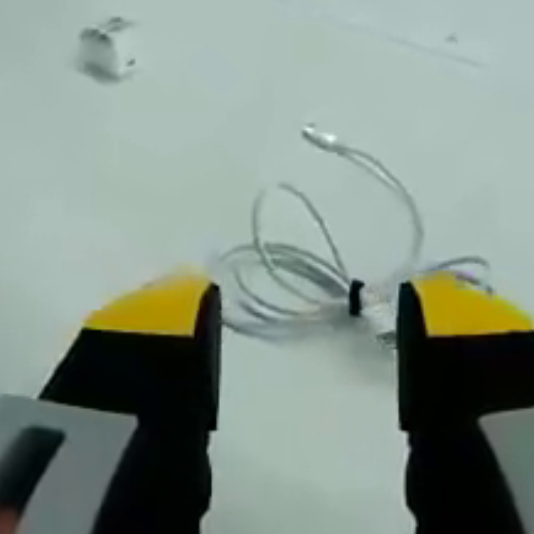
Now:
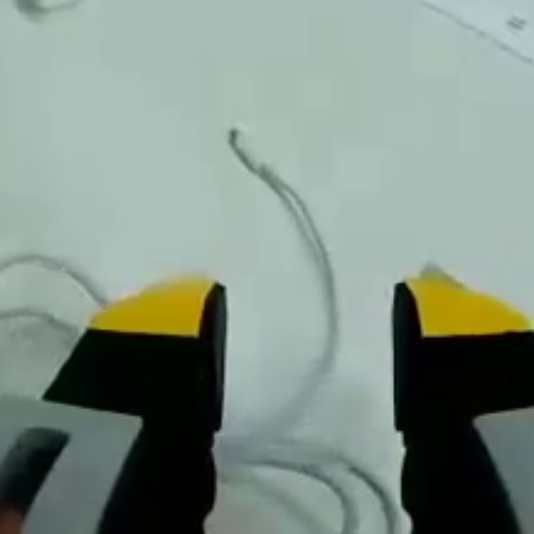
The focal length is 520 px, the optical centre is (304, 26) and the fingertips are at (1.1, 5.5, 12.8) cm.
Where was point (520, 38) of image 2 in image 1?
[461, 52]
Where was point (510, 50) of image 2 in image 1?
[458, 63]
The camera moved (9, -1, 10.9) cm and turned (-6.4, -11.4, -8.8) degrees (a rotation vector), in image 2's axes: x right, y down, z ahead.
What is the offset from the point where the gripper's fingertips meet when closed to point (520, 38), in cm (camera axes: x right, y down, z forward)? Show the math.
In image 1: (461, 52)
Lens distortion: too large to triangulate
Estimated depth ≈ 33.0 cm
Right of the camera ≈ 14.6 cm
Down from the camera ≈ 0.8 cm
From the fingertips = (right, down, depth) − fingertips = (14.6, 0.8, 33.0) − (1.1, 5.5, 12.8) = (13.5, -4.7, 20.2) cm
Between the fingers? no
